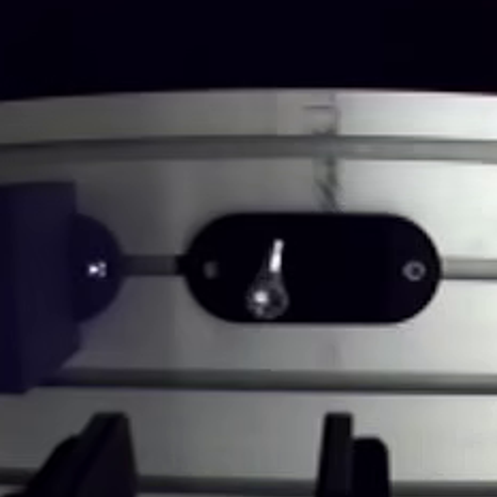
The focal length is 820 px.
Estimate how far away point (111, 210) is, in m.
0.333
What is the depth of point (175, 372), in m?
0.357
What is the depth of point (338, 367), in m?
0.351
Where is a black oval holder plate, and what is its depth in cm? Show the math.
Position in the image: (361, 274)
Opposite edges: (182, 268), (440, 268)
Size in the image = 440 − 182 = 258 px
True size ≈ 10.6 cm
Distance = focal length × true size ÷ size in the image = 820 × 10.6 ÷ 258 = 33.7 cm
